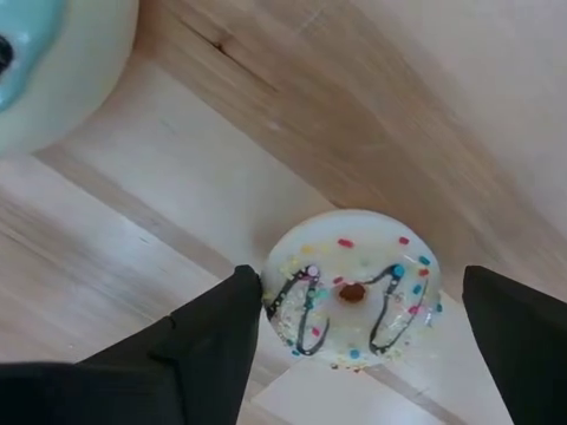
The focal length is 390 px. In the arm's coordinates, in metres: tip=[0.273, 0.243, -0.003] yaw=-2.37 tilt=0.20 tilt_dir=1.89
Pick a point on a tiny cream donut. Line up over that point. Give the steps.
Tiny cream donut: pixel (353, 303)
Where the gripper would land: (365, 281)
Error right in the picture ≈ -0.003 m
Error up in the picture ≈ -0.003 m
Picture right, in the arm's axes = (cos(yaw), sin(yaw)) = (cos(-2.37), sin(-2.37)) = (-0.717, -0.697)
Picture up, in the arm's axes = (-sin(yaw), cos(yaw)) = (0.697, -0.717)
Move = error right × picture right + error up × picture up = -0.003 × (-0.717, -0.697) + (-0.003) × (0.697, -0.717) = (0.000, 0.004) m
Target = tip + move = (0.273, 0.243) + (0.000, 0.004) = (0.273, 0.247) m
Length of the move = √(0.000² + 0.004²) = 0.004 m
Lined up before the move (within 0.02 m)? 0.004 < 0.02, so yes
